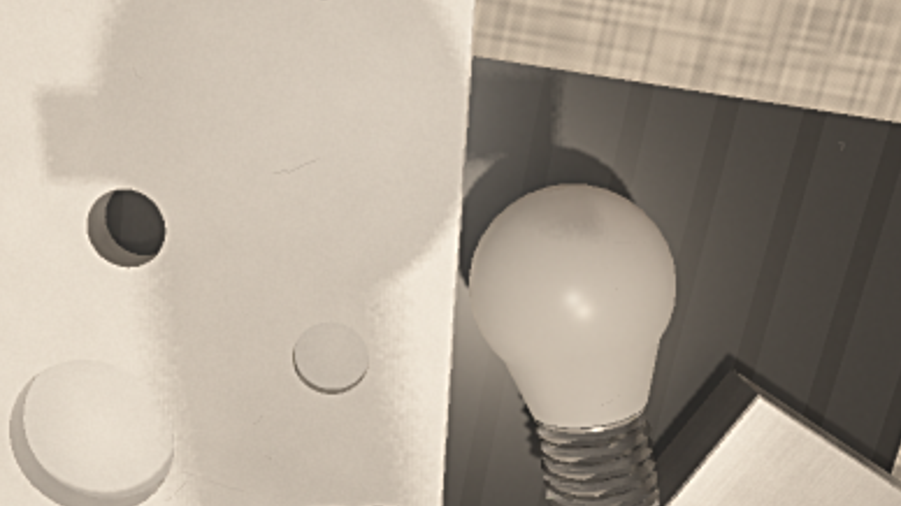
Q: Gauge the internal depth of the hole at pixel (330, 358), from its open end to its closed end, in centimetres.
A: about 0.4 cm
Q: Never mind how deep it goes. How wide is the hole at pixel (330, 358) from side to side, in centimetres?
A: about 1.8 cm
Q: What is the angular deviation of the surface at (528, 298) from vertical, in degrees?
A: about 58°
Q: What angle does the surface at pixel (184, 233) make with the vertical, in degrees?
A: about 90°
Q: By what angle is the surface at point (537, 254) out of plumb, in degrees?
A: about 49°
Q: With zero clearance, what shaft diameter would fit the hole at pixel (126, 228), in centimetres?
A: about 1.8 cm
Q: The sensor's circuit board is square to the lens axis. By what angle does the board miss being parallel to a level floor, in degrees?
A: about 12°
